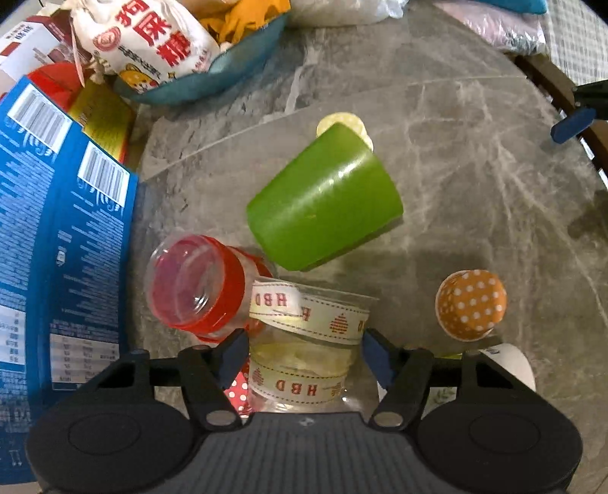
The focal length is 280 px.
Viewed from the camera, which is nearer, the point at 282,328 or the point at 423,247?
the point at 282,328

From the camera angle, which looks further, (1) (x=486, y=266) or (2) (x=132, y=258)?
(2) (x=132, y=258)

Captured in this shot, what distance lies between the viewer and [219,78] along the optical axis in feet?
0.79

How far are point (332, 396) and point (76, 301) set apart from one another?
208 millimetres

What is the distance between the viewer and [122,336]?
0.731 ft

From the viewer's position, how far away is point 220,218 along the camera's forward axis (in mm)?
237

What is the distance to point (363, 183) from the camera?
14.4 centimetres

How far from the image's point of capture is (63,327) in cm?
15.6

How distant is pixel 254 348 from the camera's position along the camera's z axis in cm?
13.9

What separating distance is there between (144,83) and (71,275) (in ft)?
0.68

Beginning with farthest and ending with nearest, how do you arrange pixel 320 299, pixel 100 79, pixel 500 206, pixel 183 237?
pixel 100 79
pixel 500 206
pixel 183 237
pixel 320 299

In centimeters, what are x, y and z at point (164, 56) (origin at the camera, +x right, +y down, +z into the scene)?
(-13.1, -20.3, 18.7)

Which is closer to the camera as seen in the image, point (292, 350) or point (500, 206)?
point (292, 350)

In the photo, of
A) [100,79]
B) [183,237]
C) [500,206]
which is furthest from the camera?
[100,79]

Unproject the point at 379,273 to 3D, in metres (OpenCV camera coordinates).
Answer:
(0.053, 0.002, 0.192)

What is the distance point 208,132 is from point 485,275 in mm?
294

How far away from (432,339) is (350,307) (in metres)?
0.08

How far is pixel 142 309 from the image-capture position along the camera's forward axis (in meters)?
0.23

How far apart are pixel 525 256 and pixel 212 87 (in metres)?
0.34

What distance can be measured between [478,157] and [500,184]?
0.03 metres

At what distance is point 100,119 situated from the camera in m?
0.25

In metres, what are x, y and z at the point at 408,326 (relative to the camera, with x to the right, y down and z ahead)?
(0.070, 0.037, 0.178)

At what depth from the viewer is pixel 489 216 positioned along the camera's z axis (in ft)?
0.60
